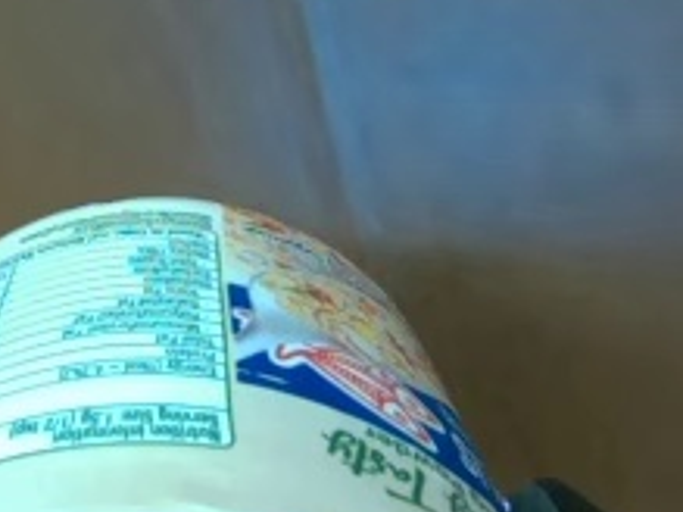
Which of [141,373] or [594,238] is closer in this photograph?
[141,373]

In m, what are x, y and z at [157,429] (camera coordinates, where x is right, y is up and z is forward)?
(-0.014, -0.013, 0.075)

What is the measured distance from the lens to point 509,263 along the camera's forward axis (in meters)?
0.185

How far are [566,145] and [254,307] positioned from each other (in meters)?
0.087

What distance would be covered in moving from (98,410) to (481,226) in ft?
0.376

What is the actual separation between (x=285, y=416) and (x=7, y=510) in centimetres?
2.2

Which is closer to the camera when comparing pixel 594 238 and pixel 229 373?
pixel 229 373

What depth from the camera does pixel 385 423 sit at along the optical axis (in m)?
0.086

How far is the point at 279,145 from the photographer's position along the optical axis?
184 mm

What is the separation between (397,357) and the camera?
0.098 m

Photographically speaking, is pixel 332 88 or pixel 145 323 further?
pixel 332 88

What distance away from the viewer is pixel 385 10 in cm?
15.8

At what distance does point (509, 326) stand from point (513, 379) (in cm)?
1.4

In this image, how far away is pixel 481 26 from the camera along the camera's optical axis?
0.508 feet

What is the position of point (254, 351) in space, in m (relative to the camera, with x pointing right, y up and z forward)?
(-0.008, -0.008, 0.085)

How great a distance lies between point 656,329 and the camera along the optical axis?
18.3cm

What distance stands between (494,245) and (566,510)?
95 mm

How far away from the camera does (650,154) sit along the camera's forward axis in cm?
16.1

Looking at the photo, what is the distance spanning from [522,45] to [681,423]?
0.080m

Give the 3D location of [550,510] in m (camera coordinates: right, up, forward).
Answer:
(0.017, -0.021, 0.092)

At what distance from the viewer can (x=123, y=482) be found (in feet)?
0.231
